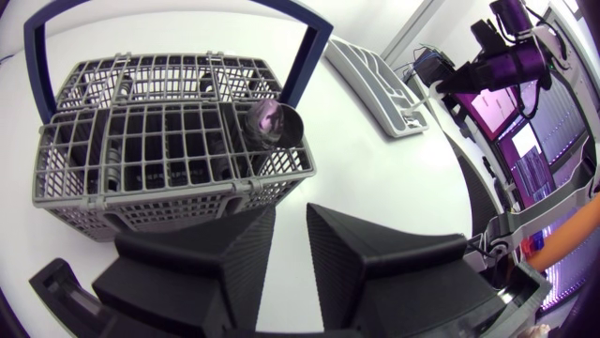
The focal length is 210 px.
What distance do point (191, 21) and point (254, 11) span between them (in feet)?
0.841

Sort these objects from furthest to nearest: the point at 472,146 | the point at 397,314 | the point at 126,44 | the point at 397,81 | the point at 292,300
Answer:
1. the point at 472,146
2. the point at 397,81
3. the point at 126,44
4. the point at 292,300
5. the point at 397,314

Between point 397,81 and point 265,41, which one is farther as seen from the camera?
point 397,81

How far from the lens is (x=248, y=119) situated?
145 mm

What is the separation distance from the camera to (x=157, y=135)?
12.2 centimetres

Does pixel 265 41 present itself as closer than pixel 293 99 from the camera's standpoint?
No

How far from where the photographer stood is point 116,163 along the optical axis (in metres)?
0.096

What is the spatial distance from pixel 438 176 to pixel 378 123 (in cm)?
25.4

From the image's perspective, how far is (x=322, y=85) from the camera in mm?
484

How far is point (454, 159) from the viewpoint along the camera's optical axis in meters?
0.666

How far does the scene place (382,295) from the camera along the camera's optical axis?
0.040 m

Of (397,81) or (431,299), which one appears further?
(397,81)

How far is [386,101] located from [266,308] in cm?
54.8

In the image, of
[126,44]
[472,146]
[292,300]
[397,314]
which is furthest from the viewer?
[472,146]

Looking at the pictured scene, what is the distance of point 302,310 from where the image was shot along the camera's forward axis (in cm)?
19.5

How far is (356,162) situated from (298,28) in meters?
0.563

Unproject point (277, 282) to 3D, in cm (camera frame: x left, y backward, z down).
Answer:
(1.6, -20.6, 14.4)

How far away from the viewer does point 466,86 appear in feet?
0.698

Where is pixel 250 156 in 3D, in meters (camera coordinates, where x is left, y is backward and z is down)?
(0.028, -0.146, 0.002)

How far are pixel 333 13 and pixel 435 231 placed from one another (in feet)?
2.942

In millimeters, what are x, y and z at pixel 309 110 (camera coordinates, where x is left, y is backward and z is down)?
(-36, -407, -83)

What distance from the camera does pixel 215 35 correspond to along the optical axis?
1.433 feet

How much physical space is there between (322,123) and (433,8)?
0.827m
